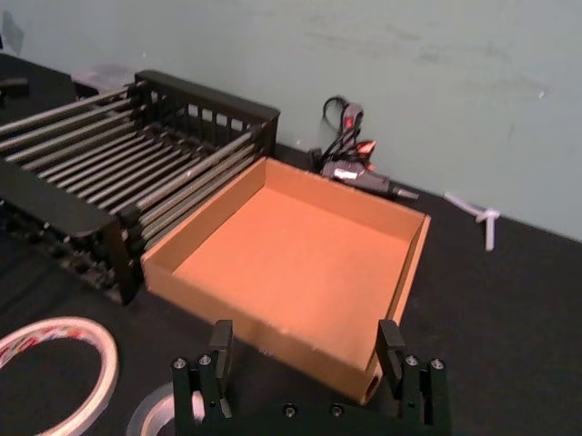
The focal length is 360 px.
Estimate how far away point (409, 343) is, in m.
0.296
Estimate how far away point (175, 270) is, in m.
0.329
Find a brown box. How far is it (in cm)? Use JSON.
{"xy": [297, 256], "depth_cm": 35.9}
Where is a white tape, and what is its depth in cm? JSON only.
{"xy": [82, 329], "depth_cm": 26.6}
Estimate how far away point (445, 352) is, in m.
0.293
